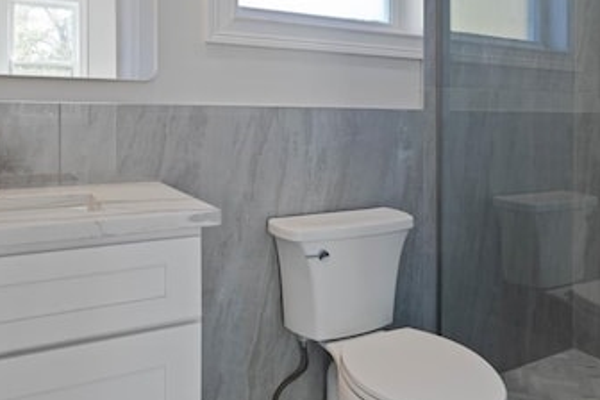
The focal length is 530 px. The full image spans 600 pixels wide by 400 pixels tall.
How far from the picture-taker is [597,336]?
6.29 ft

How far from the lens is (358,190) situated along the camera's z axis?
70.6 inches

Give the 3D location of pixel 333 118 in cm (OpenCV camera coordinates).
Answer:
(11, -27, 171)

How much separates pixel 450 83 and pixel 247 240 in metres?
0.96

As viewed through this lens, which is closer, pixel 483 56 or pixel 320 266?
pixel 320 266

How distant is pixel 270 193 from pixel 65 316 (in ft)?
2.55

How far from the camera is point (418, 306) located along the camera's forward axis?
79.3 inches

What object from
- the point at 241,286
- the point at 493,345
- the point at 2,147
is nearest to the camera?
the point at 2,147

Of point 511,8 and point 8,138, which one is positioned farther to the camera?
point 511,8

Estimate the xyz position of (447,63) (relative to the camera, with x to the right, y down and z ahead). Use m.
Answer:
(0.56, -0.52, 1.93)

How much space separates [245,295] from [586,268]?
122cm

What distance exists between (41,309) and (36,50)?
728mm

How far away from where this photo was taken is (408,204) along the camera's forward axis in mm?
1918

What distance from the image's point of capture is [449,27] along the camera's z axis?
6.26 ft

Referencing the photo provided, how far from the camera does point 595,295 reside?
190 cm

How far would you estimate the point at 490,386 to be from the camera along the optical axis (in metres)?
1.23

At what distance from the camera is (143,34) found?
1439 mm

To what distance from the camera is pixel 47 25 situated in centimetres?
136

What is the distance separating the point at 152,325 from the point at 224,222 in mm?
582

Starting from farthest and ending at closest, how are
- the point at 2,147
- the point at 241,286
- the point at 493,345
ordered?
the point at 493,345 → the point at 241,286 → the point at 2,147

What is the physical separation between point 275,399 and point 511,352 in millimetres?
889

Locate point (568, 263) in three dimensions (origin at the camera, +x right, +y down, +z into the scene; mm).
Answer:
(988, 229, 1909)
